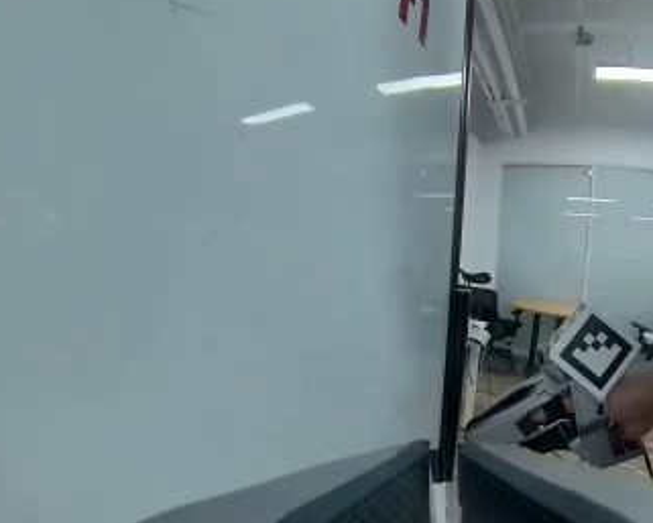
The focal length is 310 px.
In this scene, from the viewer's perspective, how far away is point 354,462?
86 mm

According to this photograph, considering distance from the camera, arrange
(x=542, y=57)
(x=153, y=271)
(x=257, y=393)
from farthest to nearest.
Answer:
1. (x=542, y=57)
2. (x=257, y=393)
3. (x=153, y=271)

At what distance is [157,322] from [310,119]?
0.345 feet

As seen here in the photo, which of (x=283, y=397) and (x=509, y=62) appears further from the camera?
(x=509, y=62)

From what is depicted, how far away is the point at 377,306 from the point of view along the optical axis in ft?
0.658

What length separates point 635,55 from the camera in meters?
1.698

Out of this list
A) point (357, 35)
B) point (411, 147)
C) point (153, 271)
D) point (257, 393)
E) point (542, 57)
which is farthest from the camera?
point (542, 57)

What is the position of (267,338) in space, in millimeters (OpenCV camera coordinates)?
(-26, 32, 132)

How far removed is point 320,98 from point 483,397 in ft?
8.707

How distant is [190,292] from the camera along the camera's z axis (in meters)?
0.106

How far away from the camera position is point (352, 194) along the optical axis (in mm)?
173

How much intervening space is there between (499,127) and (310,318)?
3.805 m

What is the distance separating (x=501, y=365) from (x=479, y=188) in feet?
6.746

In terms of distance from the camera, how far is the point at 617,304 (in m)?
2.216

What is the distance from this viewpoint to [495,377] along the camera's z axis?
8.194 ft

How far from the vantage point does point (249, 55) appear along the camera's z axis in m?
0.114

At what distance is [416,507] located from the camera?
8.0 cm

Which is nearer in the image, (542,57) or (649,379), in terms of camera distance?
(649,379)

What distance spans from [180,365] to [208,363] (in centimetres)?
1.1

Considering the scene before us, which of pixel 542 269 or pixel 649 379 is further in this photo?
pixel 542 269

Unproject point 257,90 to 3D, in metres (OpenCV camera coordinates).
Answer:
(-0.030, -0.066, 0.120)

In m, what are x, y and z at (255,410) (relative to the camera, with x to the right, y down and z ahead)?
(-0.033, 0.061, 0.126)

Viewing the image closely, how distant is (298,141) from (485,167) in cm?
364.8
